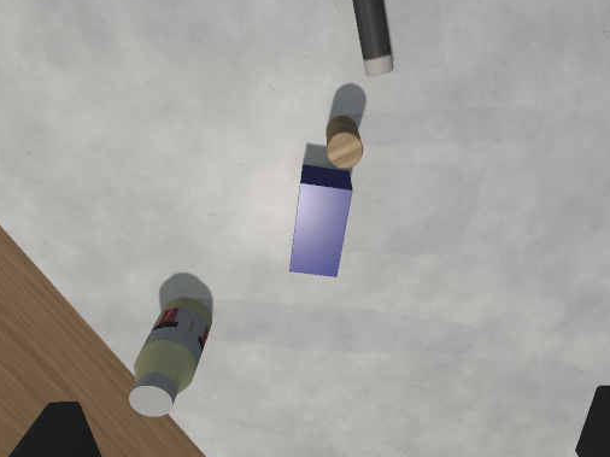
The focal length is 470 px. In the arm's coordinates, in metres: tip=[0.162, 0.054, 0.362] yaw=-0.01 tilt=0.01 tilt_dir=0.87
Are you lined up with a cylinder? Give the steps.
Cylinder: at (344, 142)
Going straight down, the gripper lands at: (326, 131)
Offset right in the image ≈ 0.011 m
Offset up in the image ≈ 0.005 m (measured parallel to the ground, though from here the point appears below the landing spot)
Image right, in the arm's axes = (cos(yaw), sin(yaw)) = (cos(-0.01), sin(-0.01)) = (1.000, -0.010)
Image up, in the arm's axes = (-sin(yaw), cos(yaw)) = (0.010, 1.000)
Move = offset right × image right + offset up × image up = 0.011 × (1.000, -0.010) + 0.005 × (0.010, 1.000) = (0.011, 0.005) m
New position = tip + move = (0.162, 0.054) + (0.011, 0.005) = (0.173, 0.059) m
Distance to move = √(0.011² + 0.005²) = 0.012 m
Lined up (within 0.02 m)? 0.012 < 0.02, so yes
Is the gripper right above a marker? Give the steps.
Marker: at (371, 28)
Going straight down, the gripper lands at: (326, 131)
Offset right in the image ≈ 0.031 m
Offset up in the image ≈ 0.066 m
Image right, in the arm's axes = (cos(yaw), sin(yaw)) = (cos(-0.01), sin(-0.01)) = (1.000, -0.010)
Image up, in the arm's axes = (-sin(yaw), cos(yaw)) = (0.010, 1.000)
Move = offset right × image right + offset up × image up = 0.031 × (1.000, -0.010) + 0.066 × (0.010, 1.000) = (0.032, 0.066) m
New position = tip + move = (0.162, 0.054) + (0.032, 0.066) = (0.194, 0.120) m
Distance to move = √(0.032² + 0.066²) = 0.073 m
Lined up (within 0.02 m)? 0.073 ≥ 0.02, so no
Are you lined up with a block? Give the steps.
Block: at (321, 221)
Going straight down, the gripper lands at: (326, 131)
Offset right in the image ≈ -0.005 m
Offset up in the image ≈ -0.051 m
Image right, in the arm's axes = (cos(yaw), sin(yaw)) = (cos(-0.01), sin(-0.01)) = (1.000, -0.010)
Image up, in the arm's axes = (-sin(yaw), cos(yaw)) = (0.010, 1.000)
Move = offset right × image right + offset up × image up = -0.005 × (1.000, -0.010) + (-0.051) × (0.010, 1.000) = (-0.006, -0.051) m
New position = tip + move = (0.162, 0.054) + (-0.006, -0.051) = (0.156, 0.003) m
Distance to move = √((-0.006)² + (-0.051)²) = 0.051 m
Lined up (within 0.02 m)? 0.051 ≥ 0.02, so no
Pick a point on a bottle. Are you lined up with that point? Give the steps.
Bottle: at (170, 356)
Going straight down, the gripper lands at: (326, 131)
Offset right in the image ≈ -0.121 m
Offset up in the image ≈ -0.140 m
Image right, in the arm's axes = (cos(yaw), sin(yaw)) = (cos(-0.01), sin(-0.01)) = (1.000, -0.010)
Image up, in the arm's axes = (-sin(yaw), cos(yaw)) = (0.010, 1.000)
Move = offset right × image right + offset up × image up = -0.121 × (1.000, -0.010) + (-0.140) × (0.010, 1.000) = (-0.122, -0.139) m
New position = tip + move = (0.162, 0.054) + (-0.122, -0.139) = (0.040, -0.085) m
Distance to move = √((-0.122)² + (-0.139)²) = 0.185 m
Lined up (within 0.02 m)? 0.185 ≥ 0.02, so no
